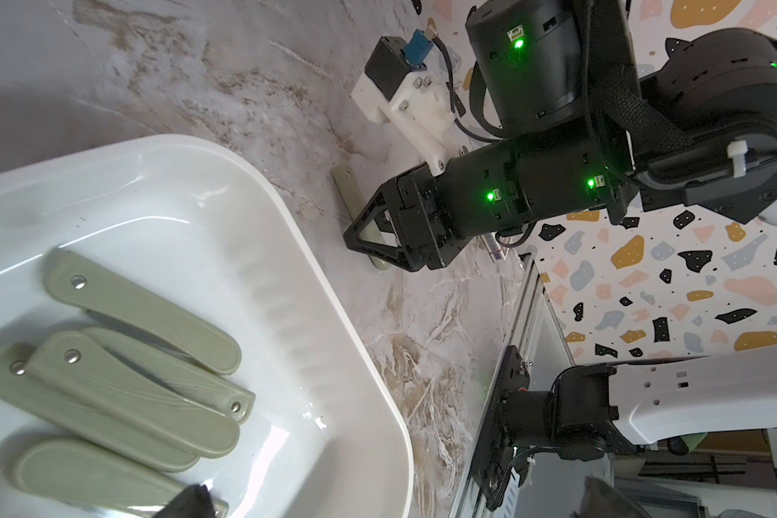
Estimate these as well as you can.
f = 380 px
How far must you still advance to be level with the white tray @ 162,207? 14.7 cm forward.
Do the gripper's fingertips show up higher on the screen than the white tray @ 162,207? No.
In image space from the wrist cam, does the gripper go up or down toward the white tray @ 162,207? Move up in the image.
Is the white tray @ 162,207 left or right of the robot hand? That's left.
